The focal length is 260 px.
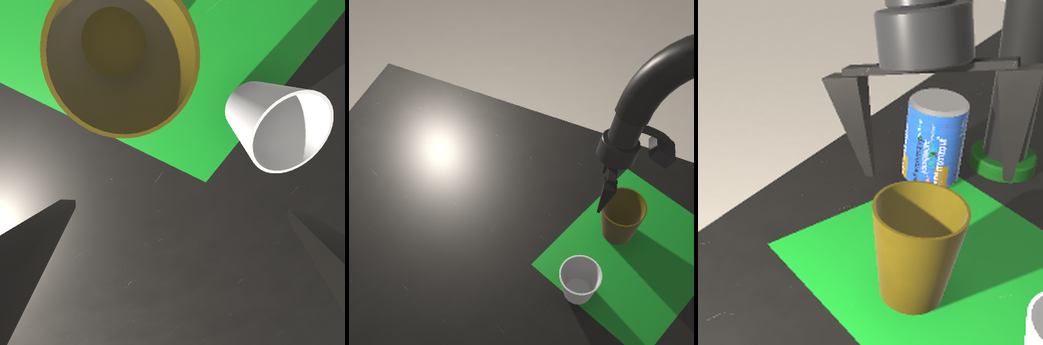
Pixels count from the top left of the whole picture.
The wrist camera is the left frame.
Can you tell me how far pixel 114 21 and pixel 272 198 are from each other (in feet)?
1.00

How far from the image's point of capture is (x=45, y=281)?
1.206ft

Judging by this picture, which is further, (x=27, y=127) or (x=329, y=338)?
(x=329, y=338)

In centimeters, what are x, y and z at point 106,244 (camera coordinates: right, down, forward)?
(-9.1, 10.0, 35.8)

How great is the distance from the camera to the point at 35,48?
8.53 inches

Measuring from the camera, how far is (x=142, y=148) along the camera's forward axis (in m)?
0.29

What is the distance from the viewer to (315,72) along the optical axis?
0.30 meters

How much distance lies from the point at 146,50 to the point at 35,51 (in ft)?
0.31

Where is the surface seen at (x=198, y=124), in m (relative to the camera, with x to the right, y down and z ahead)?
(0.029, -0.053, 0.294)

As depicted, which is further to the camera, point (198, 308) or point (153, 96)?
point (198, 308)

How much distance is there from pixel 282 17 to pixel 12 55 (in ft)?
0.81

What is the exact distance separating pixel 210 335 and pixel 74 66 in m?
0.61

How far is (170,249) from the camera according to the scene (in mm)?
394

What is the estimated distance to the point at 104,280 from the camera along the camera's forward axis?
396 millimetres

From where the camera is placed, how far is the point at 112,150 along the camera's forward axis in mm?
284

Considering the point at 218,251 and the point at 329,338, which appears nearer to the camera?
the point at 218,251

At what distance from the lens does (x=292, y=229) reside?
1.441ft
